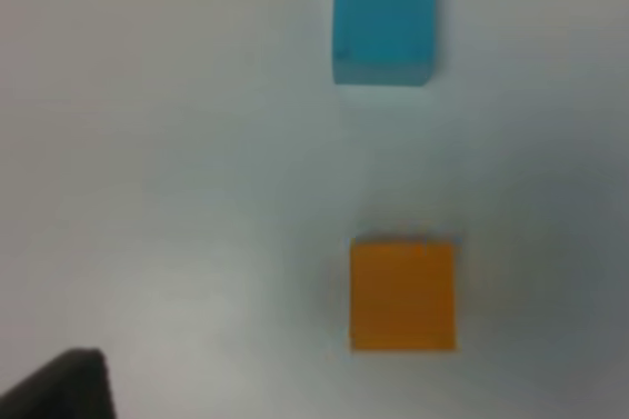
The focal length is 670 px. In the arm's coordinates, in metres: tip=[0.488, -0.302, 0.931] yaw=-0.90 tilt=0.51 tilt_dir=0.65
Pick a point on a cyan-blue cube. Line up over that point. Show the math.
Cyan-blue cube: pixel (383, 20)
Where the gripper would land: (348, 325)
Offset right in the image ~ 0.013 m
Offset up in the image ~ 0.114 m
Image right, in the arm's axes = (cos(yaw), sin(yaw)) = (cos(-0.90), sin(-0.90)) = (0.622, -0.783)
Image up, in the arm's axes = (-sin(yaw), cos(yaw)) = (0.783, 0.622)
Move = offset right * image right + offset up * image up = 0.013 * (0.622, -0.783) + 0.114 * (0.783, 0.622) = (0.097, 0.061) m
New position = tip + move = (0.488, -0.302) + (0.097, 0.061) = (0.585, -0.241) m
Length of the move = sqrt(0.097**2 + 0.061**2) = 0.115 m
Lined up before the move (within 0.02 m)? 0.115 >= 0.02, so no
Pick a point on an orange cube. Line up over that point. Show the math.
Orange cube: pixel (402, 293)
Where the gripper would land: (348, 325)
Offset right in the image ~ 0.020 m
Offset up in the image ~ 0.011 m
Image right, in the arm's axes = (cos(yaw), sin(yaw)) = (cos(-0.90), sin(-0.90)) = (0.622, -0.783)
Image up, in the arm's axes = (-sin(yaw), cos(yaw)) = (0.783, 0.622)
Move = offset right * image right + offset up * image up = 0.020 * (0.622, -0.783) + 0.011 * (0.783, 0.622) = (0.021, -0.009) m
New position = tip + move = (0.488, -0.302) + (0.021, -0.009) = (0.509, -0.311) m
Length of the move = sqrt(0.021**2 + (-0.009)**2) = 0.023 m
Lined up before the move (within 0.02 m)? 0.023 >= 0.02, so no
